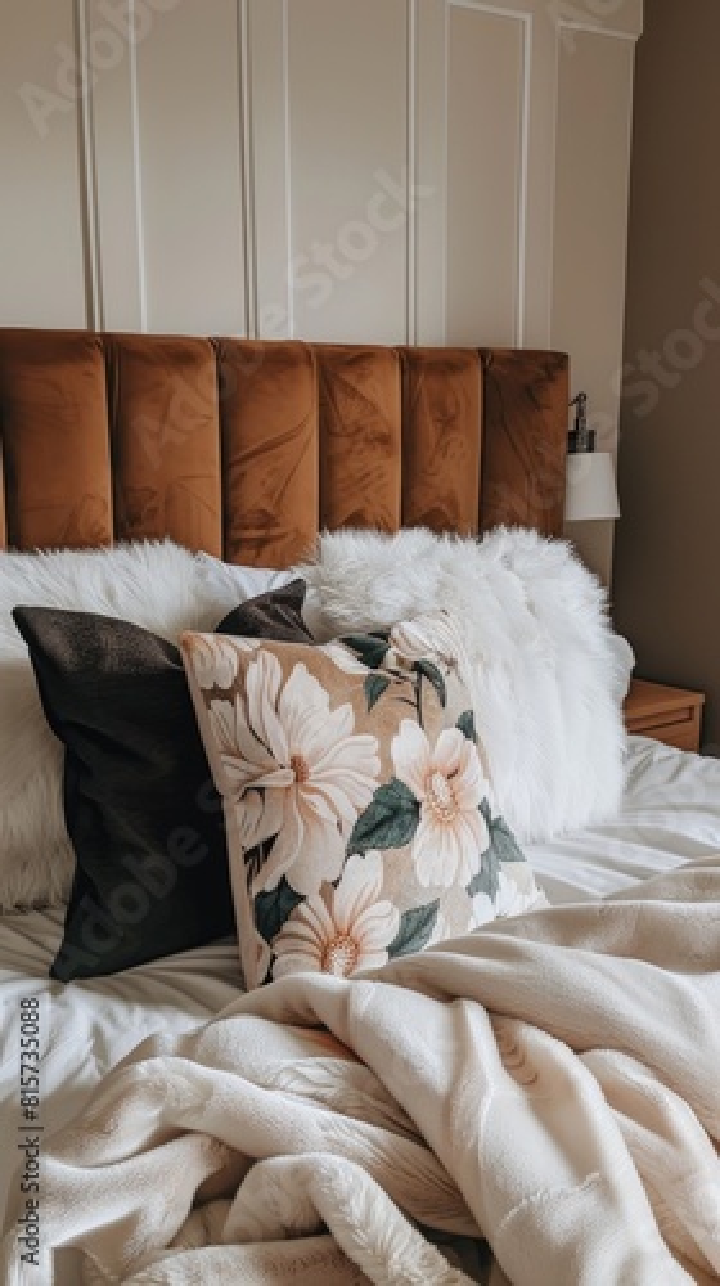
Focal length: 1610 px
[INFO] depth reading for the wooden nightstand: 3.30 metres
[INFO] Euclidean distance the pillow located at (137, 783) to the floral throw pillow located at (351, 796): 0.29 metres
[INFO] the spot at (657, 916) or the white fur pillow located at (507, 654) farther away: the white fur pillow located at (507, 654)
